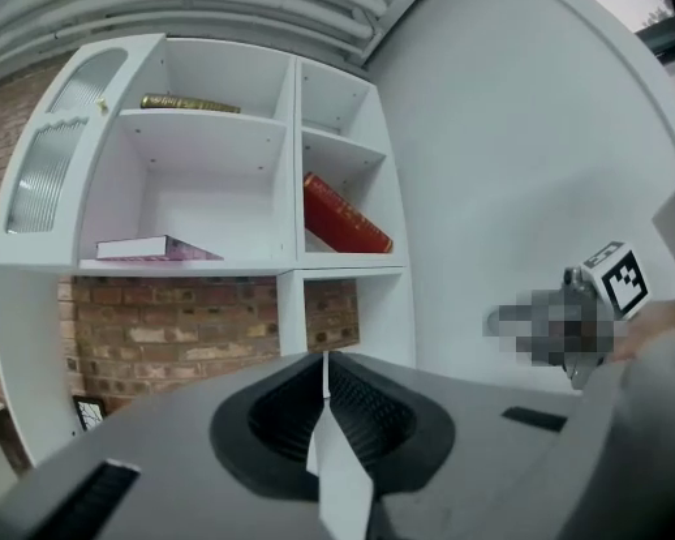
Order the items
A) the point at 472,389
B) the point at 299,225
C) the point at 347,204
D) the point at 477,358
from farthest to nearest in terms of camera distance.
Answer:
the point at 477,358 → the point at 347,204 → the point at 299,225 → the point at 472,389

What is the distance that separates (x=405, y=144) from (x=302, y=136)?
2.201ft

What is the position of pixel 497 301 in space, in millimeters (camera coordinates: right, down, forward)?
(531, 112, 564)

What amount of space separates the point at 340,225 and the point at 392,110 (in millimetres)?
908

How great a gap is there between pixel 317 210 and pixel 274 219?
5.07 inches

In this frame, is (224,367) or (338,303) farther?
(338,303)

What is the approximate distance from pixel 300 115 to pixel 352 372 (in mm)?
515

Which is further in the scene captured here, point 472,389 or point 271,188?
point 271,188

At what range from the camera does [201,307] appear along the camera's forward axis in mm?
513

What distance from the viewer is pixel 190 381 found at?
47.2cm

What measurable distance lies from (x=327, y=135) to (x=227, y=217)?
35.9 centimetres

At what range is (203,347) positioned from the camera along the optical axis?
19.89 inches

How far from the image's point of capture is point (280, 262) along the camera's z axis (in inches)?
13.79

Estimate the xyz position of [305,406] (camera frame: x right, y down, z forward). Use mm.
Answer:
(-15, 70, 90)

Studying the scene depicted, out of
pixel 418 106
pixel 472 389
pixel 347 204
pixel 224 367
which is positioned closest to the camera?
pixel 472 389

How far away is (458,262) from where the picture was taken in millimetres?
686

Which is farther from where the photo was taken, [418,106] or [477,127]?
[418,106]

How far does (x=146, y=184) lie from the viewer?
39.0cm

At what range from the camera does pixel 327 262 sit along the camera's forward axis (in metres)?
0.388

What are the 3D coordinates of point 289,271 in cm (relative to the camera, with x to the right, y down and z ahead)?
(-9.4, 0.4, 38.1)

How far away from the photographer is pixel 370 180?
575 millimetres

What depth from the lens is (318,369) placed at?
0.339 feet

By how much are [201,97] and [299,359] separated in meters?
0.855
